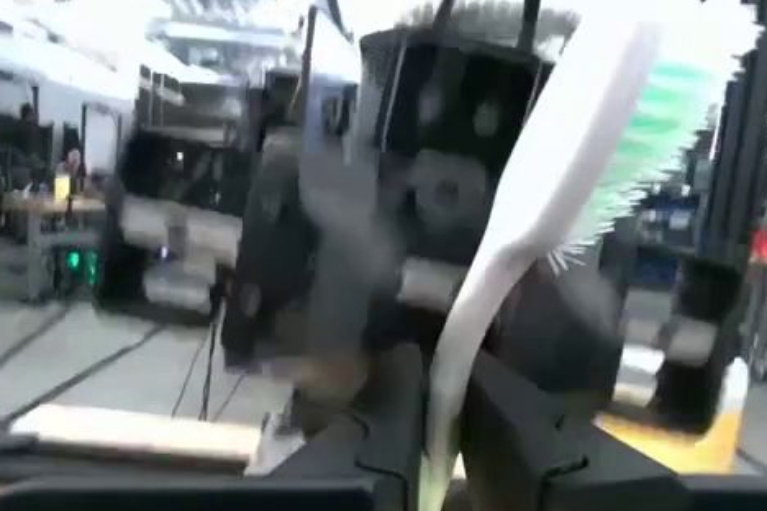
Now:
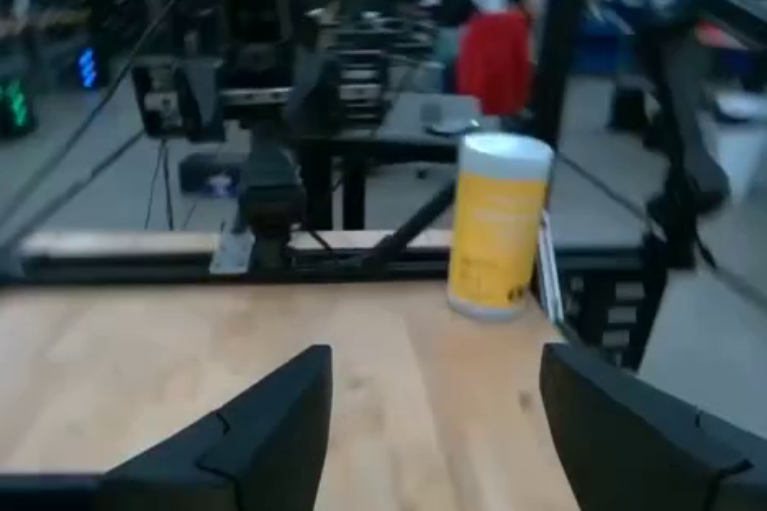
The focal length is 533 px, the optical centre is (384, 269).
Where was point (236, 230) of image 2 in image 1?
[282, 430]
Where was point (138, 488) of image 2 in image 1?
on the gripper
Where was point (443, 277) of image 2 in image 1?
out of view
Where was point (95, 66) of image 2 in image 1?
hidden
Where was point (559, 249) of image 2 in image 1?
hidden
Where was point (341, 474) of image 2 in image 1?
out of view
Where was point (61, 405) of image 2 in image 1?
out of view
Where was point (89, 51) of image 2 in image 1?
hidden
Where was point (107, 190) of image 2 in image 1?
[152, 358]
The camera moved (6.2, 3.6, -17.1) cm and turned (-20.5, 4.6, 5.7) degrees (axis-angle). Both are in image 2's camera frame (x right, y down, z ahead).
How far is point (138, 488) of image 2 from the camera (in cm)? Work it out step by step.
Match in image 1: it moves with the camera, so can't triangulate
Depth by eye: about 4.0 cm
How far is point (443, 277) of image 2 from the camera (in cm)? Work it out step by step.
Match in image 1: out of view, so can't triangulate
Depth by eye: about 76.4 cm
